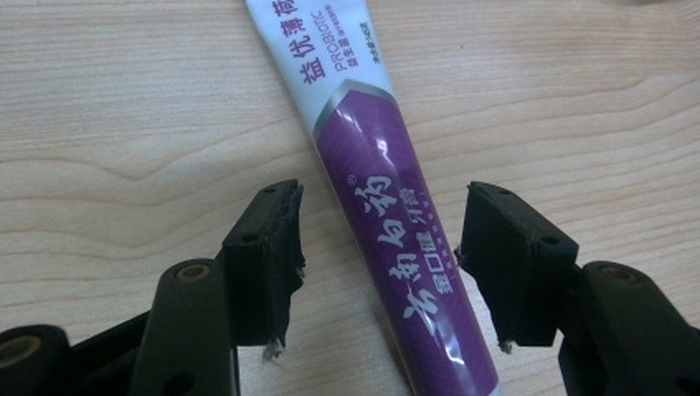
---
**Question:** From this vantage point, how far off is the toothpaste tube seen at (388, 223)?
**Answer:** around 11.7 centimeters

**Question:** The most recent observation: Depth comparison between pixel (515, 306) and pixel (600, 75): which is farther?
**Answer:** pixel (600, 75)

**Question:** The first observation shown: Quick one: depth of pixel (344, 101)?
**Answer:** around 12.2 centimeters

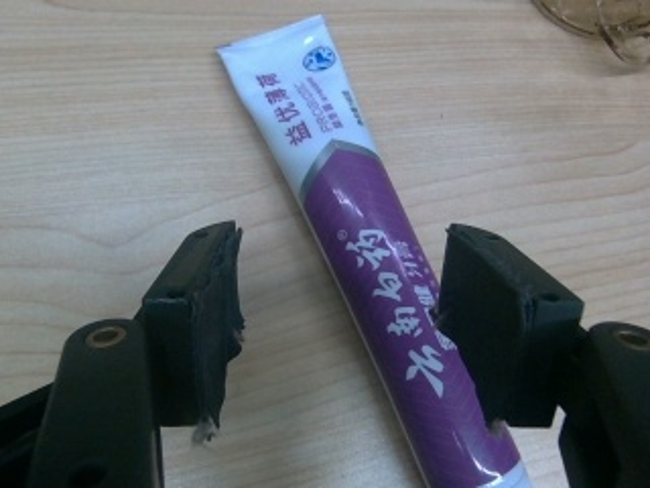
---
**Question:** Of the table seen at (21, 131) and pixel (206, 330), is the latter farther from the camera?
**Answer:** nope

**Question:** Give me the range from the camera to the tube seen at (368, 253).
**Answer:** around 14.1 centimeters

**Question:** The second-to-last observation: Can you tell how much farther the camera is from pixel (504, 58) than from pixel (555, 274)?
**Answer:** around 8.3 centimeters

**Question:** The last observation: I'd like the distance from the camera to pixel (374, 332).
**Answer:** around 13.9 centimeters

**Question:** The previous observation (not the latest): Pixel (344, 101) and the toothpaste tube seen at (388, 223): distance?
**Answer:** around 4.4 centimeters

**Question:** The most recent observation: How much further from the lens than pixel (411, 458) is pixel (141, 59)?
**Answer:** around 2.4 centimeters

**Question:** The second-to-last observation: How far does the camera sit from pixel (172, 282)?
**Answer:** around 6.7 centimeters

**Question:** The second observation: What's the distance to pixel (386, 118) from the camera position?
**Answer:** around 18.6 centimeters

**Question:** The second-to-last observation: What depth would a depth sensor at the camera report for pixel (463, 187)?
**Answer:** around 14.9 centimeters

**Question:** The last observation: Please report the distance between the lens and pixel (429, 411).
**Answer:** around 13.0 centimeters

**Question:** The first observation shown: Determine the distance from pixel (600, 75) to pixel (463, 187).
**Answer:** around 8.4 centimeters

